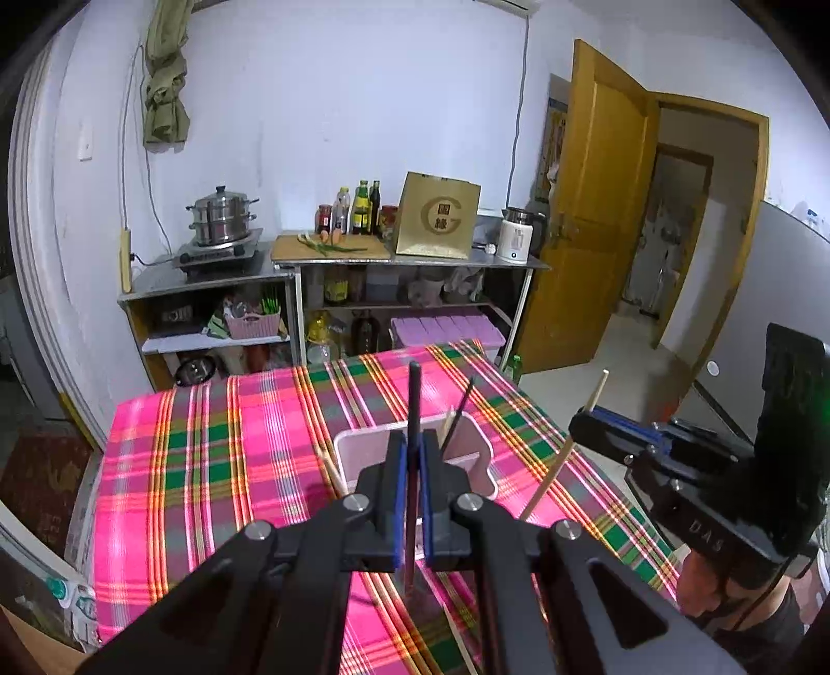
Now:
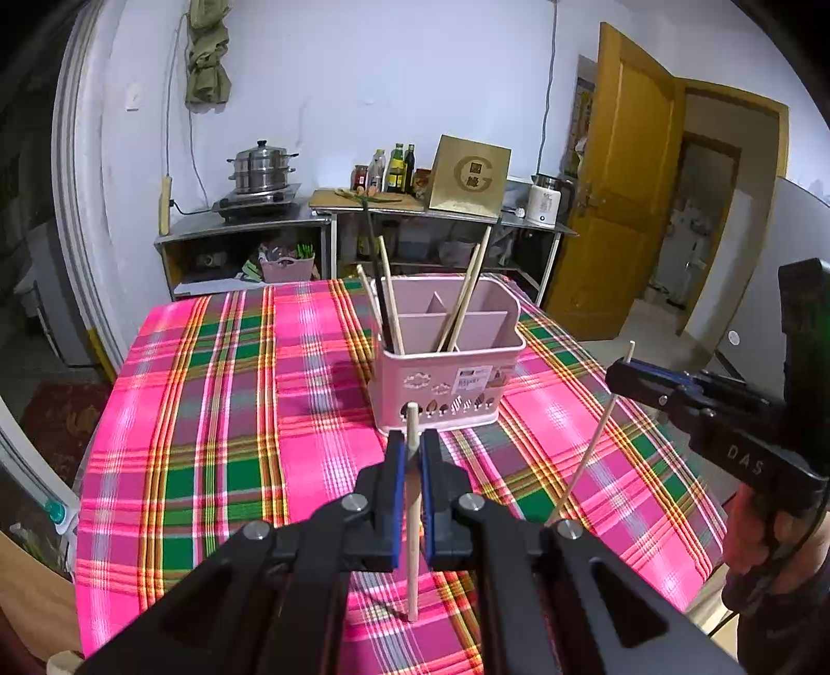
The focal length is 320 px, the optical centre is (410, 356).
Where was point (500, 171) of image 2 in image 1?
[469, 210]
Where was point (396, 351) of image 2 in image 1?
hidden
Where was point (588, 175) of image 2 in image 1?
[560, 204]
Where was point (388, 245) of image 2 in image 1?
[355, 288]
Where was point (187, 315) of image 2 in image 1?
[154, 419]
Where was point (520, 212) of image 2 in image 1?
[491, 248]
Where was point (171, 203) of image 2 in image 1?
[132, 257]
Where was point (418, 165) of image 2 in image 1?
[384, 202]
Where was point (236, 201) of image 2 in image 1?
[197, 256]
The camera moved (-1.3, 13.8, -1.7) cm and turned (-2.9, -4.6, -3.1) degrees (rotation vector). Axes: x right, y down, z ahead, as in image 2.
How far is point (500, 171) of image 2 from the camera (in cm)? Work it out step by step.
Same point in image 1: (469, 210)
Lens distortion: too large to triangulate
Estimated depth ≈ 107.8 cm
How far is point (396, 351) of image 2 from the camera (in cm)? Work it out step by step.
Same point in image 1: hidden, so can't triangulate
Estimated depth ≈ 29.5 cm
